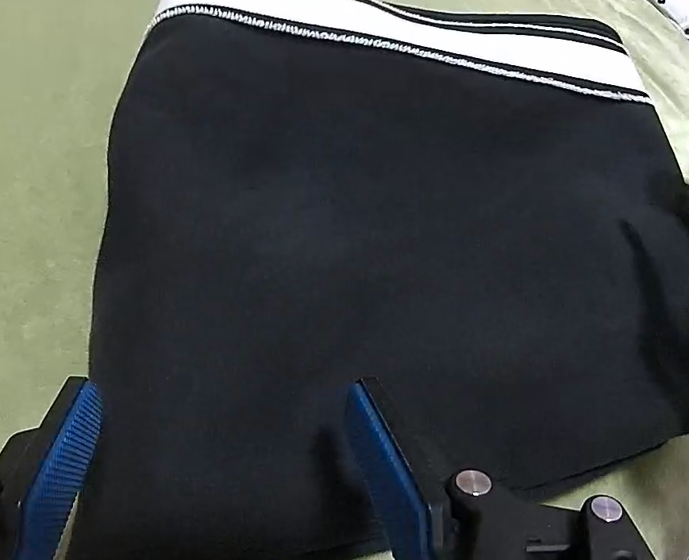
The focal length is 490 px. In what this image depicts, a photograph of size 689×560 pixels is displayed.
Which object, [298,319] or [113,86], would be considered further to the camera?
[113,86]

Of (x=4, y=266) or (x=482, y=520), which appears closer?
(x=482, y=520)

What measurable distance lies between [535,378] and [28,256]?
0.732 ft

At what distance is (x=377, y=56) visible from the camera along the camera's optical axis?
0.739 ft

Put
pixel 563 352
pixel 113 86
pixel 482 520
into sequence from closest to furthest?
1. pixel 482 520
2. pixel 563 352
3. pixel 113 86

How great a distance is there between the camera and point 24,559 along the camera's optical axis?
0.055 metres

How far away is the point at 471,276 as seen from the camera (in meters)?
0.194

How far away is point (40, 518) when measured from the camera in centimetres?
6.6

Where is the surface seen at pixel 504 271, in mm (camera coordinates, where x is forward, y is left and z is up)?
(199, -68, 3)

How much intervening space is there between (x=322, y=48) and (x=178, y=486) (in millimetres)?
196

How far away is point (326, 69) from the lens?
8.40 inches

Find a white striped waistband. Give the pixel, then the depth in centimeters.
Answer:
[397,27], 23.7 centimeters

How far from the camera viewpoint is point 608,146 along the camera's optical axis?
24.8 centimetres

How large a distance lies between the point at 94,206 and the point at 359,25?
0.164 meters

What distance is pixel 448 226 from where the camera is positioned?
20.0cm

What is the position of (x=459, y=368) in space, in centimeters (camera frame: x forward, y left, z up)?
(17.4, -4.3, -3.2)

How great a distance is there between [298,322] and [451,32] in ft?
0.625

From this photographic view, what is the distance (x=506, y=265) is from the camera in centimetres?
20.1
